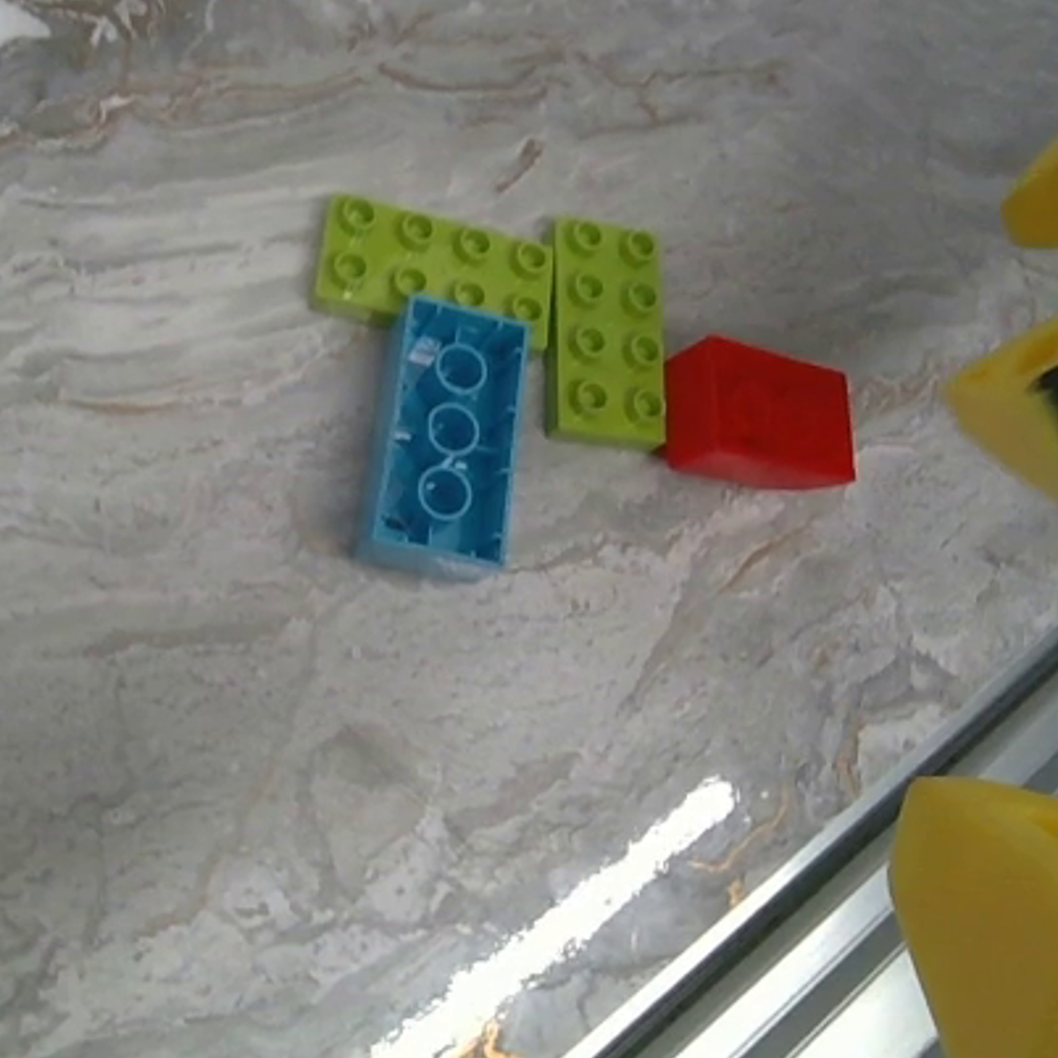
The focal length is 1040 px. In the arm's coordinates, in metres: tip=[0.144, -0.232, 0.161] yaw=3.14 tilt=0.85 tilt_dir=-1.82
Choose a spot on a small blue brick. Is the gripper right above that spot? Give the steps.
Small blue brick: pixel (440, 467)
Spot straight below the gripper: (217, 843)
Error right in the picture ≈ 0.045 m
Error up in the picture ≈ 0.083 m
Picture right, in the arm's axes = (cos(yaw), sin(yaw)) = (cos(3.14), sin(3.14)) = (-1.000, 0.002)
Picture up, in the arm's axes = (-sin(yaw), cos(yaw)) = (-0.002, -1.000)
Move = error right × picture right + error up × picture up = 0.045 × (-1.000, 0.002) + 0.083 × (-0.002, -1.000) = (-0.045, -0.083) m
New position = tip + move = (0.144, -0.232) + (-0.045, -0.083) = (0.099, -0.315) m
Length of the move = √((-0.045)² + (-0.083)²) = 0.094 m
Lined up (within 0.02 m)? 0.094 ≥ 0.02, so no
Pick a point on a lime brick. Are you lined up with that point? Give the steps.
Lime brick: pixel (382, 251)
Spot straight below the gripper: (217, 843)
Error right in the picture ≈ 0.034 m
Error up in the picture ≈ 0.146 m
Picture right, in the arm's axes = (cos(yaw), sin(yaw)) = (cos(3.14), sin(3.14)) = (-1.000, 0.002)
Picture up, in the arm's axes = (-sin(yaw), cos(yaw)) = (-0.002, -1.000)
Move = error right × picture right + error up × picture up = 0.034 × (-1.000, 0.002) + 0.146 × (-0.002, -1.000) = (-0.034, -0.146) m
New position = tip + move = (0.144, -0.232) + (-0.034, -0.146) = (0.110, -0.378) m
Length of the move = √((-0.034)² + (-0.146)²) = 0.150 m
Lined up (within 0.02 m)? 0.150 ≥ 0.02, so no
